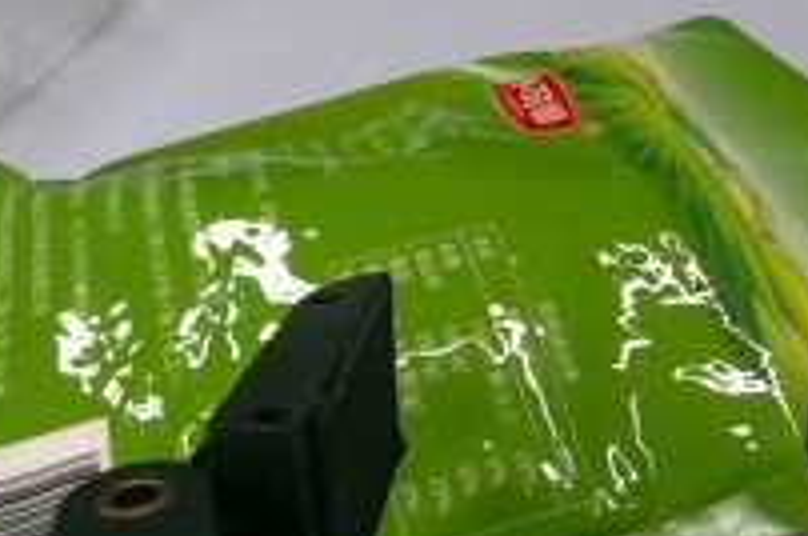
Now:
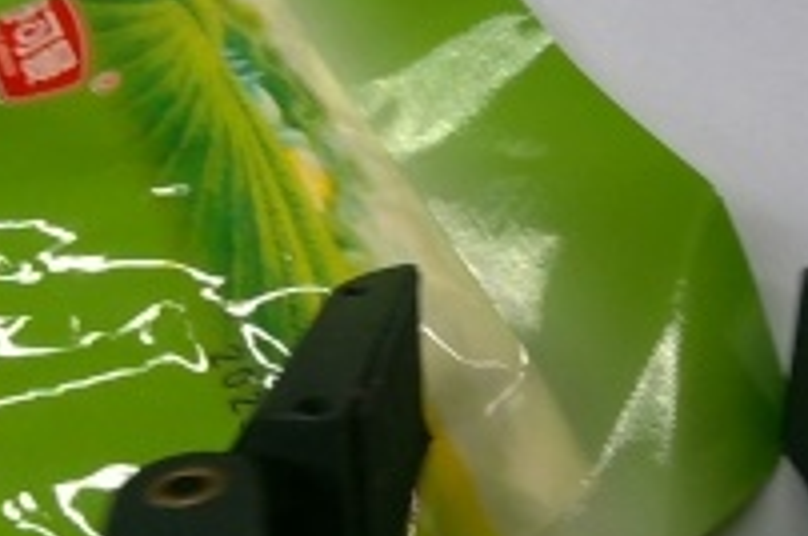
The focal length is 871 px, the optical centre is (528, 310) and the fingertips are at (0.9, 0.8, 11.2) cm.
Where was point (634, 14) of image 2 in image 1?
out of view
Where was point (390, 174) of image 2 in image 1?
[786, 207]
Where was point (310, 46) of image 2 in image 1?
[720, 127]
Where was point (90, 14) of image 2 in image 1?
[572, 88]
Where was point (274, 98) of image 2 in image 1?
[708, 151]
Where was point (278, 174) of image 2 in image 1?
[723, 194]
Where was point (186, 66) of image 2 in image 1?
[648, 125]
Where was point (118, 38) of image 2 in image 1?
[594, 104]
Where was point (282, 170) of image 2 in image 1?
[725, 192]
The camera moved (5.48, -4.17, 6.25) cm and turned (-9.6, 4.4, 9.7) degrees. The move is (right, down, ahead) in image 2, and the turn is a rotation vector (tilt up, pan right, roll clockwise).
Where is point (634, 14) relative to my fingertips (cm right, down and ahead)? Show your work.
Same point in image 1: out of view, so can't triangulate
Depth ≈ 14.8 cm
Right of the camera = (x − centre x) × depth / focal length = (634 − 528) × 14.8 / 871 = 1.8 cm
Down from the camera = (y − centre y) × depth / focal length = (14 − 310) × 14.8 / 871 = -5.0 cm
From the fingertips = (right, down, depth) − fingertips = (1.8, -5.0, 14.8) − (0.9, 0.8, 11.2) = (0.9, -5.8, 3.6) cm
Between the fingers? no
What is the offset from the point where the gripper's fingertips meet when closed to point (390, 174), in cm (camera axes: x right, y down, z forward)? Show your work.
Same point in image 1: (786, 207)
Lens distortion: small
Corrected for the turn = (786, 207) rotated by (9.6, -4.4, -9.7) degrees = (690, 21)
Disparity in x = 690 − 390 = 300 px
Pixels from centre = 690 − 528 = 162 px
Depth = (focal length × move right − pixels from centre × move ahead) / disparity = (871 × 5.48 − 162 × 6.25) / 300 = (4773.08 − 1012.5) / 300 = 3760.58 / 300 = 12.5 cm
Right of the camera = (x − centre x) × depth / focal length = (390 − 528) × 12.5 / 871 = -2.0 cm
Down from the camera = (y − centre y) × depth / focal length = (174 − 310) × 12.5 / 871 = -2.0 cm
From the fingertips = (right, down, depth) − fingertips = (-2.0, -2.0, 12.5) − (0.9, 0.8, 11.2) = (-2.9, -2.8, 1.3) cm
Between the fingers? no
